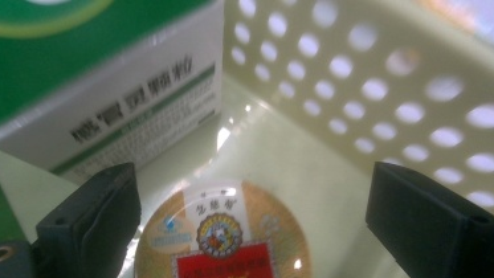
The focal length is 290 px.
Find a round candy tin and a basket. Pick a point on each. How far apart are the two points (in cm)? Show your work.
Round candy tin: at (223, 254), depth ≈ 11.1 cm
Basket: at (408, 85), depth ≈ 9.8 cm
Difference across the image ≈ 9.0 cm
Depth difference = 11.1 − 9.8 = 1.3 cm
Straight-line distance = √(difference across the image² + depth difference²) = √(9.0² + 1.3²) = 9.1 cm
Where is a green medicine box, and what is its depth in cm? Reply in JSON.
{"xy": [97, 80], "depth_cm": 8.4}
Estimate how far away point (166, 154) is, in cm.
15.2
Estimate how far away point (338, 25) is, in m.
0.099
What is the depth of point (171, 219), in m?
0.116
